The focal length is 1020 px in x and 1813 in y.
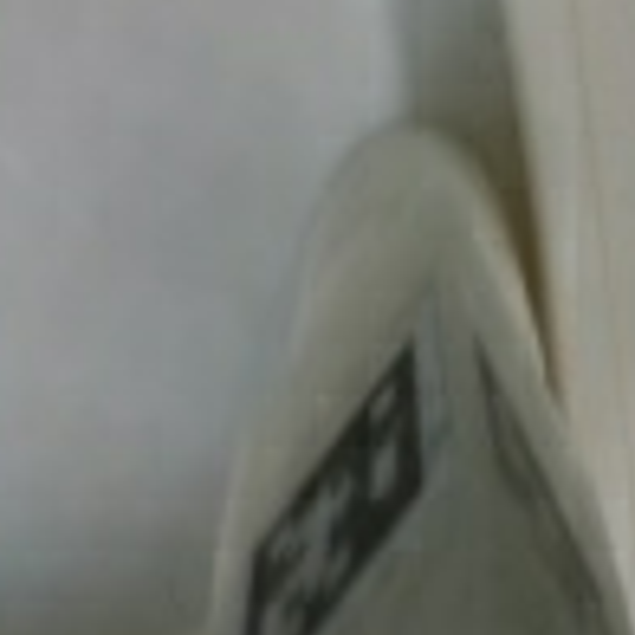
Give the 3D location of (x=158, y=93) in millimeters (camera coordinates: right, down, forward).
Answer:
(-22, -18, 145)

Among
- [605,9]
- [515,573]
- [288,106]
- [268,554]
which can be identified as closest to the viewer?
[515,573]

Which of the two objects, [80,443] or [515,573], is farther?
[80,443]

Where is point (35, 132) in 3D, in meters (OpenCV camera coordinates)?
(-0.039, -0.015, 0.147)

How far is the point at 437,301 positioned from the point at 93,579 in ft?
0.252

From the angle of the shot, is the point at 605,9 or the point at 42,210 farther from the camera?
the point at 42,210

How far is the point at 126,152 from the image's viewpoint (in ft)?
0.481

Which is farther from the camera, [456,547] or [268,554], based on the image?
[268,554]

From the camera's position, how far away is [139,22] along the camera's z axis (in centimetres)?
14.3

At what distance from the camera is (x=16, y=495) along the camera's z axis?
0.157m

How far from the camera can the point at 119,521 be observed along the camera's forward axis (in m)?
0.156

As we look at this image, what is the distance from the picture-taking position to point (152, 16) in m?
0.143

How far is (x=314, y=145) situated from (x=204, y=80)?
0.016 m

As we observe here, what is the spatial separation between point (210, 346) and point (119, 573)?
24mm

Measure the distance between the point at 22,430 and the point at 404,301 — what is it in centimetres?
7.4

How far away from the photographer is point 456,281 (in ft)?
0.330

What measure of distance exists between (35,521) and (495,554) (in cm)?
10.4

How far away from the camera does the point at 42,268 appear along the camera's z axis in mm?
150

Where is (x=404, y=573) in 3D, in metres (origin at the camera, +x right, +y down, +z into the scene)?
(0.006, 0.010, 0.074)

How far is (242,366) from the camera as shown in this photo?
0.496 ft

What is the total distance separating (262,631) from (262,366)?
6.5 centimetres

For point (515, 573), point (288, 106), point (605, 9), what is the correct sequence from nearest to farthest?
point (515, 573), point (605, 9), point (288, 106)

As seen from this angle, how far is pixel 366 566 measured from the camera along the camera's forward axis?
0.080 metres
